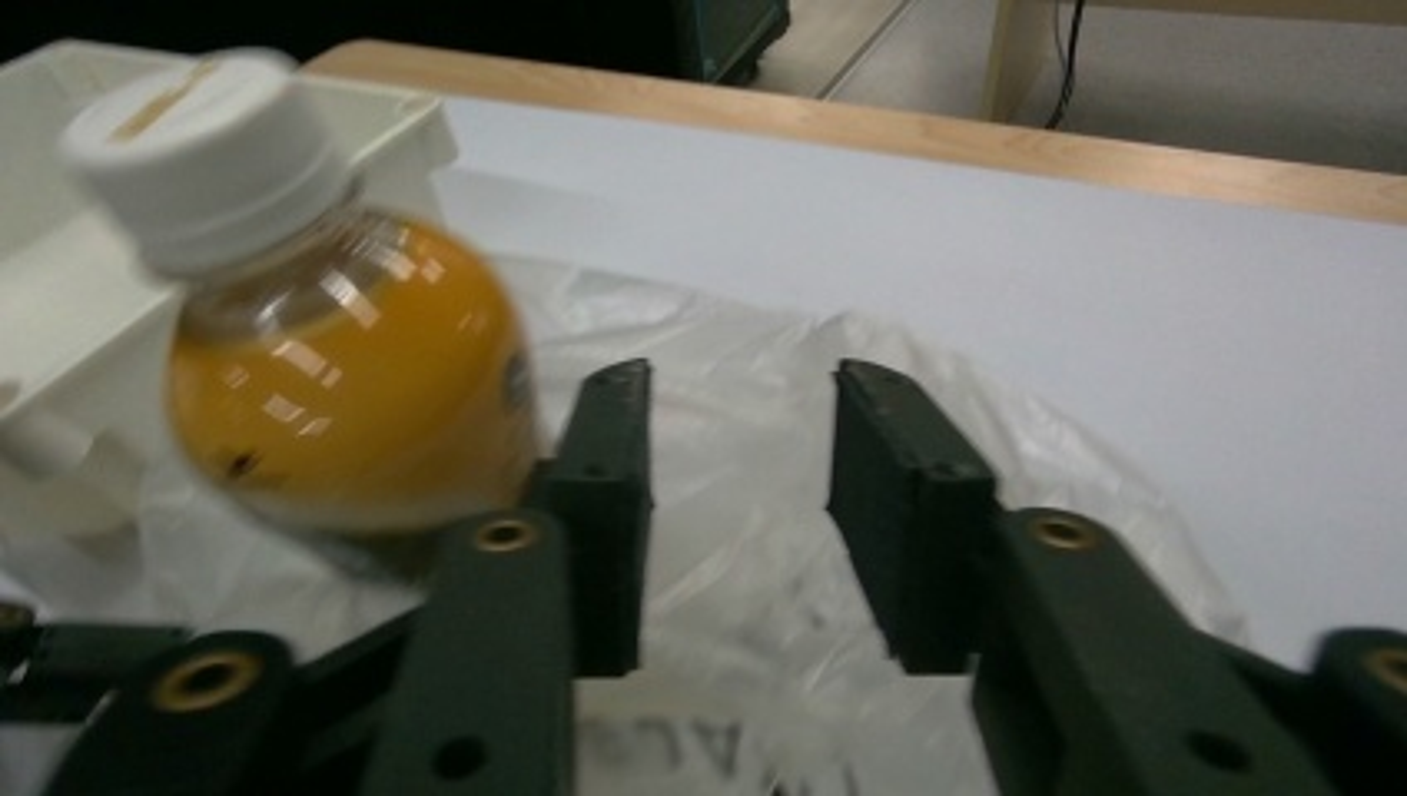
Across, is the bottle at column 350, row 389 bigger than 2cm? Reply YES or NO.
YES

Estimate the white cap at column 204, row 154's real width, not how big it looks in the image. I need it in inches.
1.1in

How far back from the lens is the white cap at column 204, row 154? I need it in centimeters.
8.6cm

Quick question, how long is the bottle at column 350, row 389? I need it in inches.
2.9in

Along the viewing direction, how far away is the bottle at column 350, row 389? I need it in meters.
0.105m

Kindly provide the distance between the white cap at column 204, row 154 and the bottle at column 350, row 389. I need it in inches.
1.4in

